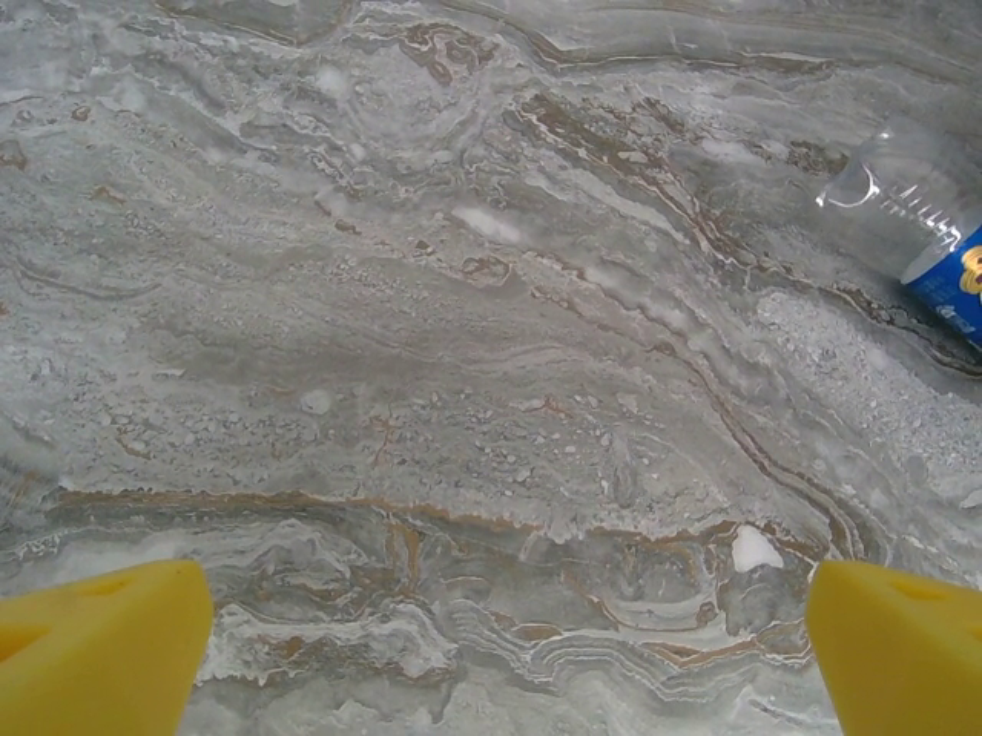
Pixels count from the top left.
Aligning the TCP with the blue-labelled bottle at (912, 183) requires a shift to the right.
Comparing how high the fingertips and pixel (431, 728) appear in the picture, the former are higher.
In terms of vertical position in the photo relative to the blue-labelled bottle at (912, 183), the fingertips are further down.
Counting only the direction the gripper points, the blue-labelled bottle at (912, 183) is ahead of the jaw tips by 299 mm.
